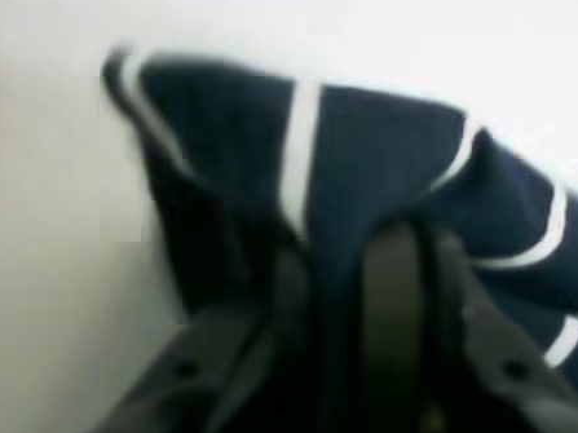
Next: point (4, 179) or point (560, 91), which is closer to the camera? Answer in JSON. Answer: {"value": "point (4, 179)"}
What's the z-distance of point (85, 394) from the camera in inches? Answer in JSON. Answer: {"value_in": 6.8}
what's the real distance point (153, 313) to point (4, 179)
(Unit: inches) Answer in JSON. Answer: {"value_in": 2.0}
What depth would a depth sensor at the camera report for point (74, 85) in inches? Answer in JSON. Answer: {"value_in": 7.8}
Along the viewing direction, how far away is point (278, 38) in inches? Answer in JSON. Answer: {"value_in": 8.5}
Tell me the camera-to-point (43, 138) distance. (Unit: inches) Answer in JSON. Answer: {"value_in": 7.6}
